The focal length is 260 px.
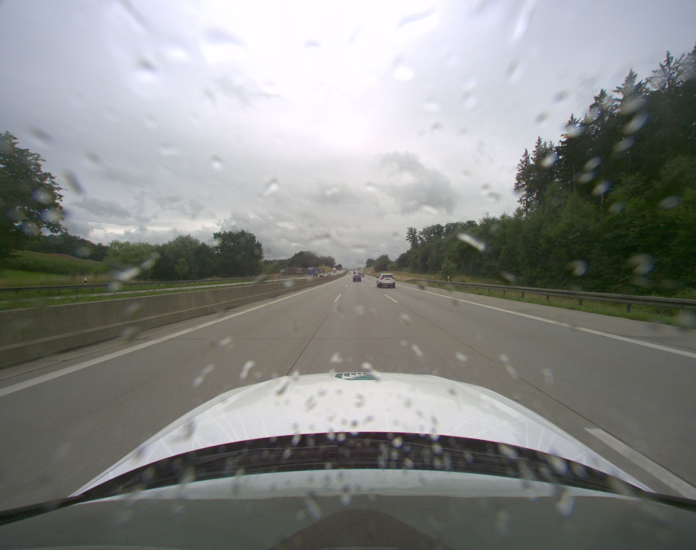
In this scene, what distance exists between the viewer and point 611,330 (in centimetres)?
677

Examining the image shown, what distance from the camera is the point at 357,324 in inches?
314

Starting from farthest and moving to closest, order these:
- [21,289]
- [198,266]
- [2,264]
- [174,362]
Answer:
[198,266] → [2,264] → [21,289] → [174,362]

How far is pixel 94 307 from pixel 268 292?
40.2 feet

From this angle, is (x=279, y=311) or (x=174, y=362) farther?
(x=279, y=311)

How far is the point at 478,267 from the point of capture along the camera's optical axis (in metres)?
59.2

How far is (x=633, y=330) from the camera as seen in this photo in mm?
6784

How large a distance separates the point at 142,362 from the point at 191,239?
70089mm

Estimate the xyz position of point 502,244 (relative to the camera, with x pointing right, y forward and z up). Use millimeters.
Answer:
(28178, 49084, 5327)

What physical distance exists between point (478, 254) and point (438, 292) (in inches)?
1608

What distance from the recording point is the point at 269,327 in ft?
25.3

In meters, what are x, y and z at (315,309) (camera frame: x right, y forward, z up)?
(-1.64, 11.46, -1.58)

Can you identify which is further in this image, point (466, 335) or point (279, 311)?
point (279, 311)

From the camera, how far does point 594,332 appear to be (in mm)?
6604

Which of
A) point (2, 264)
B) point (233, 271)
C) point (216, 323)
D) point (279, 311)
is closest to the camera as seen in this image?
point (216, 323)

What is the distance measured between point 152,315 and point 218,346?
3.90 m

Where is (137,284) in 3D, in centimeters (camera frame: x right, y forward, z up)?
(-2358, 2852, -116)

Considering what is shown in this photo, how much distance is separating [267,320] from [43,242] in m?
31.3

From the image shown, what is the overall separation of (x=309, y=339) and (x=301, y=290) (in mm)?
20079

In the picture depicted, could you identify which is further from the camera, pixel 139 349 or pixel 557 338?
pixel 557 338

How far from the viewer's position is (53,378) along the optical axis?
13.1ft

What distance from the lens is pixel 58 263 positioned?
68.0 m

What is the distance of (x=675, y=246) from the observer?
25.9 meters
